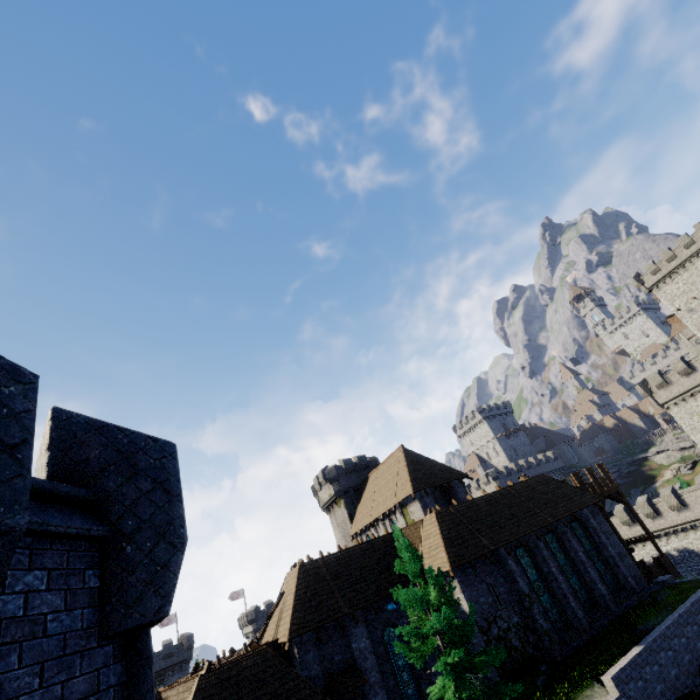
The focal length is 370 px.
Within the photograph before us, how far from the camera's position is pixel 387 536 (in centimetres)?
2571

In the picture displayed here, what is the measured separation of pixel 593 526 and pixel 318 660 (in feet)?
68.8

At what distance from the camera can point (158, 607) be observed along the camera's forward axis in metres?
3.50

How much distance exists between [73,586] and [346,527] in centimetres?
4734

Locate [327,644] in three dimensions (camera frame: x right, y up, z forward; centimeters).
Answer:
(-116, -1557, 1958)

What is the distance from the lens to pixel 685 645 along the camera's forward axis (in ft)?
61.0

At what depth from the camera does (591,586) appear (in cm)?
2384

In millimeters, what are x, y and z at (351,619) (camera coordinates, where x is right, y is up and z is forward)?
(79, -14931, 20478)

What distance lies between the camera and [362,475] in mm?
48982

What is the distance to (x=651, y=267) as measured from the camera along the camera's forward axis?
56.4m

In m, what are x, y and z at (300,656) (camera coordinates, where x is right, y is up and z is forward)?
(-2.46, -15.47, 18.71)

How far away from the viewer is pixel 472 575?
21622 mm

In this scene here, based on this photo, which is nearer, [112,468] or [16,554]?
[16,554]

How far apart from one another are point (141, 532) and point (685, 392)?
60.2 metres

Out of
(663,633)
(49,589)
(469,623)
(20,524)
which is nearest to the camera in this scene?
(20,524)

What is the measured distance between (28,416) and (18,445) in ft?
0.82

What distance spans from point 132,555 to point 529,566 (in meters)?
26.6

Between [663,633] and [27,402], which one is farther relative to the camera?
[663,633]

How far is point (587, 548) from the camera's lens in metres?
25.8

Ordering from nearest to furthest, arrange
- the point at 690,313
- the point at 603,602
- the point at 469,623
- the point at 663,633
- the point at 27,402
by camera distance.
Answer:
the point at 27,402
the point at 469,623
the point at 663,633
the point at 603,602
the point at 690,313

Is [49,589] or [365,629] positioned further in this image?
[365,629]

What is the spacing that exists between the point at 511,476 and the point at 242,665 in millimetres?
65939

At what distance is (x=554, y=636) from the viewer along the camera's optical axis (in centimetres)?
2094
